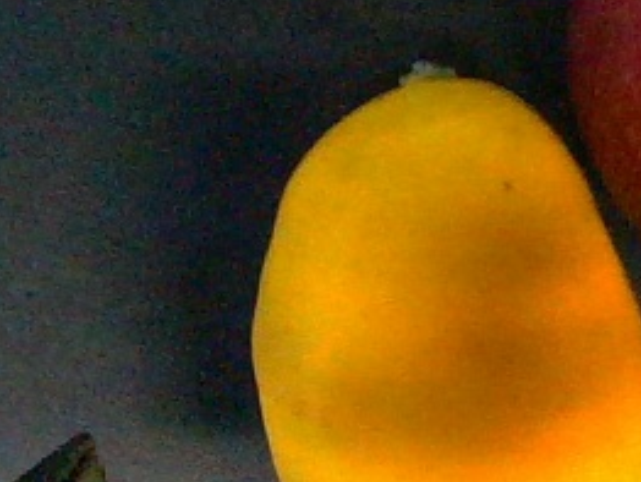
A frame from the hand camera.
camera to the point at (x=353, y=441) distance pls 5.0 in
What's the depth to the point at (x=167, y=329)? 7.1 in
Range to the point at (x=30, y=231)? 7.2 in
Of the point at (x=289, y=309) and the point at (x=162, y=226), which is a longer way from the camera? the point at (x=162, y=226)
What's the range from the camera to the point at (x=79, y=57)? 7.3 in
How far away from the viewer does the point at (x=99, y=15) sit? 7.3 in
